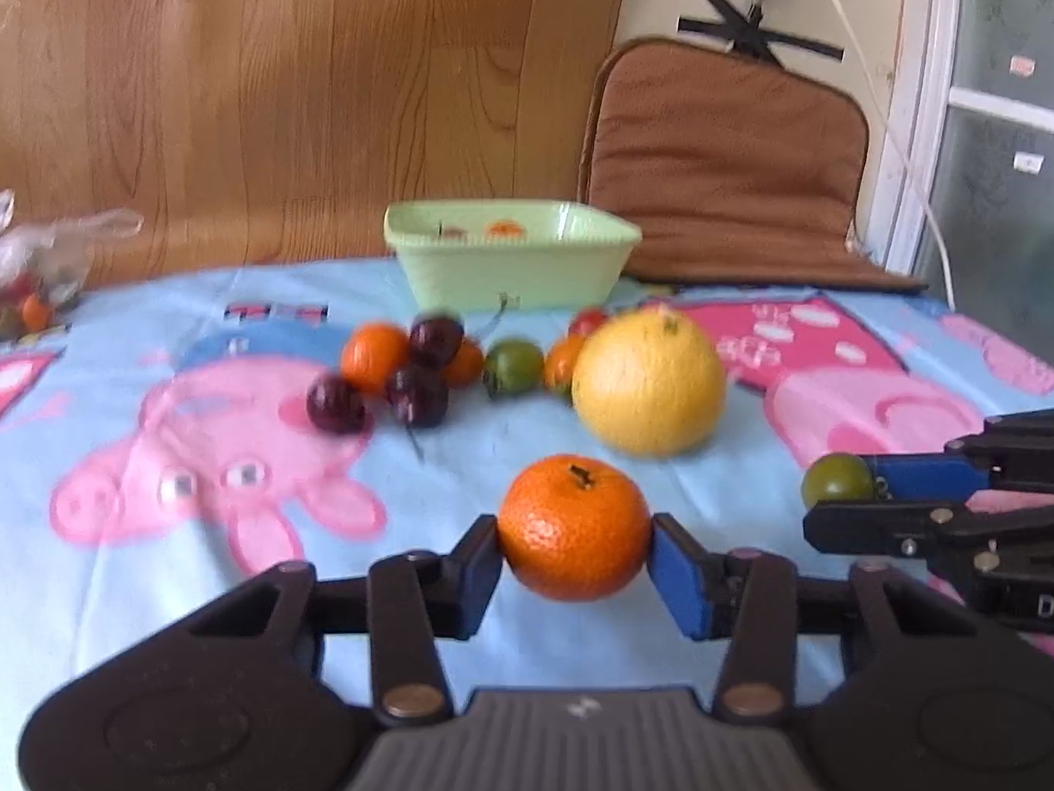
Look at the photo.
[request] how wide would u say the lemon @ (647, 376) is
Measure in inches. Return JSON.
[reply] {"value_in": 2.5}
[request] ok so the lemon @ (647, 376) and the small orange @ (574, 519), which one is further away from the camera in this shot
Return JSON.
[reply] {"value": "lemon"}
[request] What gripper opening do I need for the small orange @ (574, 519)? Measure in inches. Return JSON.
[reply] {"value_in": 1.5}
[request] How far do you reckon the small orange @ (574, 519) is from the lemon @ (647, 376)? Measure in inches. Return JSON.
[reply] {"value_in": 4.0}
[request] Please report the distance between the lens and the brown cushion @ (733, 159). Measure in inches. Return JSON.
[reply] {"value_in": 23.2}
